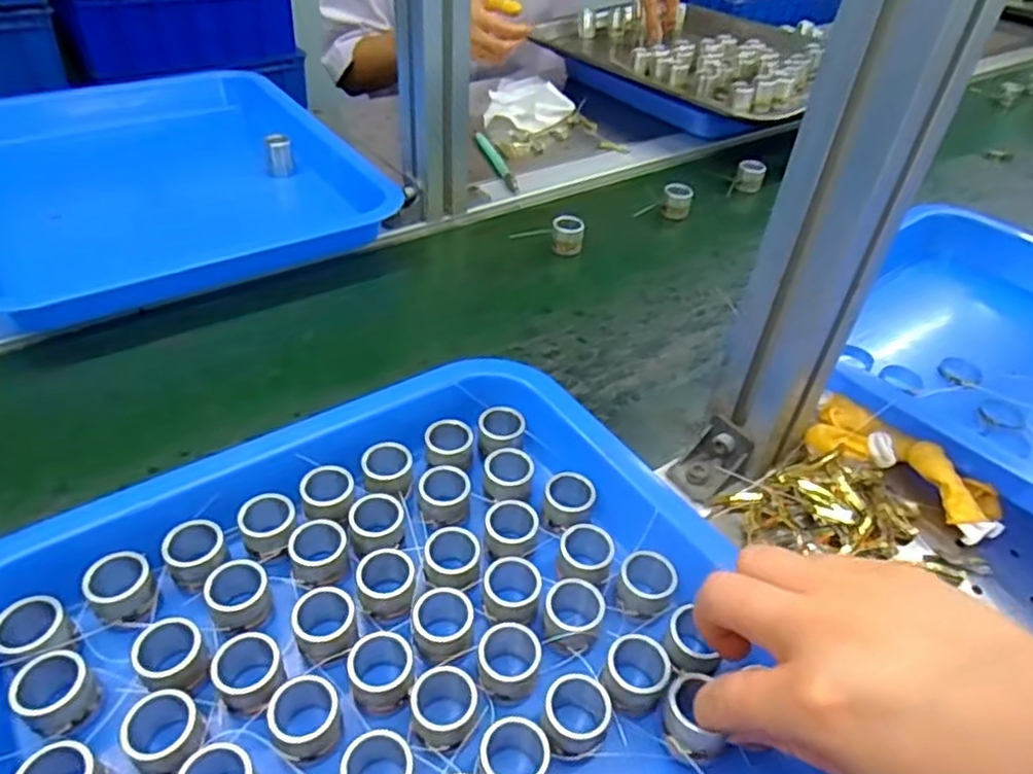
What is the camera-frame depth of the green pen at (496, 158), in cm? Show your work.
Opposite edges: (476, 132), (517, 192)
Physical size parallel to the image plane: about 7.2 cm
Apparent size = sqrt((517 - 476)^2 + (192 - 132)^2) = 73 px
Focal length: about 700 px
Distance from the camera = focal length * physical size / apparent size = 700 * 7.2 / 73 = 69.0 cm
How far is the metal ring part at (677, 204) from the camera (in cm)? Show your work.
Opposite edges: (677, 182), (677, 221)
Physical size parallel to the image plane: about 3.5 cm
Apparent size = 221 - 182 = 39 px
Distance from the camera = focal length * physical size / apparent size = 700 * 3.5 / 39 = 62.8 cm
